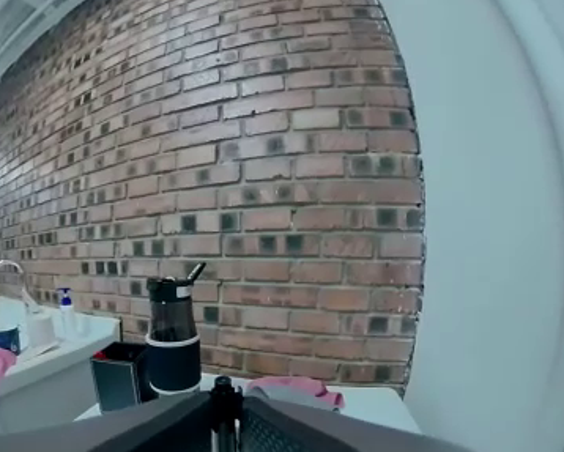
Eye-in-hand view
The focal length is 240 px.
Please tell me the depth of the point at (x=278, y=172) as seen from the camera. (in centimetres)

59.2 cm or so.

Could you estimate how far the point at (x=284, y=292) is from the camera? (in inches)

It's about 22.0 in away.

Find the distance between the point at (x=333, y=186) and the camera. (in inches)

I'd estimate 22.6 in.

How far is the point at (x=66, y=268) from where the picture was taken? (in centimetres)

The camera is 65.8 cm from the point at (x=66, y=268).

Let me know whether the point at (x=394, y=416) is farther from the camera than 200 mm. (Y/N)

Y.

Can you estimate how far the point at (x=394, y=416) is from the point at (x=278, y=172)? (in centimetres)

roughly 57.4 cm

